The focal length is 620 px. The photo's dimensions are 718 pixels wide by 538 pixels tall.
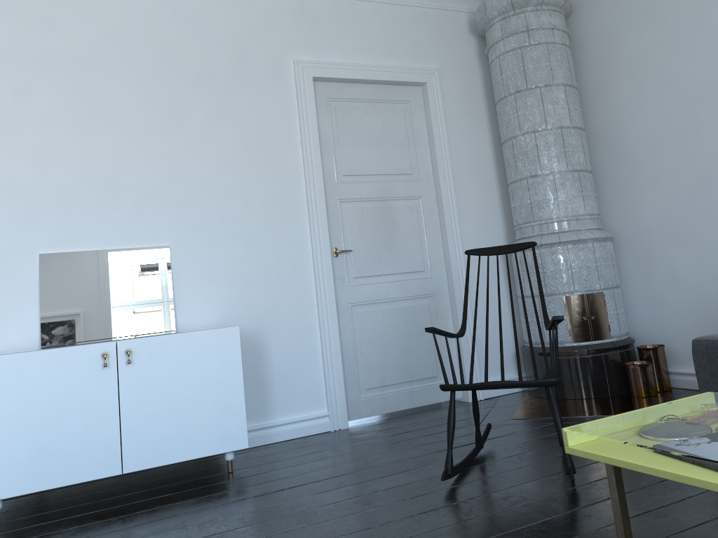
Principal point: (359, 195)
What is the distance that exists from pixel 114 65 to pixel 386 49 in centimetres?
193

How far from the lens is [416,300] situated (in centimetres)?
439

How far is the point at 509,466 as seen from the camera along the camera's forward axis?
2.73 meters

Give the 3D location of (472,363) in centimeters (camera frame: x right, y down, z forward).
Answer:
(56, 83, 304)

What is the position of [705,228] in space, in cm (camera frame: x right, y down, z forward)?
(214, 21, 381)

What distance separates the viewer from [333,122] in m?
4.40

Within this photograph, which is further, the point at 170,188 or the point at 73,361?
the point at 170,188

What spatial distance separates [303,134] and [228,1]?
1.04m

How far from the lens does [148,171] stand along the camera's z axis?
3.75m

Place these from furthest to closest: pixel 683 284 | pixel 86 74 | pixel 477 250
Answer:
1. pixel 683 284
2. pixel 86 74
3. pixel 477 250

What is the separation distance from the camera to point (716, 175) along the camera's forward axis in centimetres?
374

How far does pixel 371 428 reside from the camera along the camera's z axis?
12.6 feet

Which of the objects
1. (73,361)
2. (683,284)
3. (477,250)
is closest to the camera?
(73,361)

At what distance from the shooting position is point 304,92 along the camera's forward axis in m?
4.25

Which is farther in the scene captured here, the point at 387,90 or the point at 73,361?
the point at 387,90

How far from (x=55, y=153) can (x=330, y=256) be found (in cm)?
177

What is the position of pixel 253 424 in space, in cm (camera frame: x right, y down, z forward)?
(-63, 138, 371)

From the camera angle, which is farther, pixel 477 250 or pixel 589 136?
pixel 589 136

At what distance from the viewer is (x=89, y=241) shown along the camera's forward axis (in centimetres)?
354

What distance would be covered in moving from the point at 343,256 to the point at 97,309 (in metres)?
1.58

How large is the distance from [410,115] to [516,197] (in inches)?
38.9

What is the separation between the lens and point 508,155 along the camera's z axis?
14.9 feet

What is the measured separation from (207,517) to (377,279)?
2.07 m
